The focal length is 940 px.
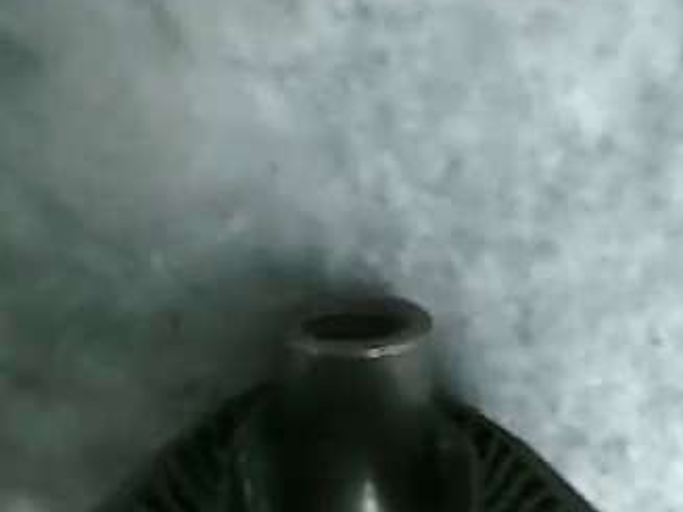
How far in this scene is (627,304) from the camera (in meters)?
0.106

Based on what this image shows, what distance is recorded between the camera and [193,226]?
0.110 m

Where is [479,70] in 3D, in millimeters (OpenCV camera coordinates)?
(15, -21, 103)

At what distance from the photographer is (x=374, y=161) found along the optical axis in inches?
4.19

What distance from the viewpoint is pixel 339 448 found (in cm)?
10.0

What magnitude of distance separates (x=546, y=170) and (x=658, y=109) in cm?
1.4

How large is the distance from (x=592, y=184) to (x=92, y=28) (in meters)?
0.058

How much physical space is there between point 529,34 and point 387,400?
43 millimetres

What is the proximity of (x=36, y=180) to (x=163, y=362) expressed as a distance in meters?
0.025

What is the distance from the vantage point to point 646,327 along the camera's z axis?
106mm

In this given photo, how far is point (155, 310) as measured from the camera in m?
0.112

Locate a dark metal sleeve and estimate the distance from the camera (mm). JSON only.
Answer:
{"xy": [354, 368], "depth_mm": 97}

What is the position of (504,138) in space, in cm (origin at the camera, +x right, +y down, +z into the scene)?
(1.8, -1.3, 10.4)

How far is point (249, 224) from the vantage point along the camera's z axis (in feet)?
0.358

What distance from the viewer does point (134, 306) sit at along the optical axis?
4.41 inches
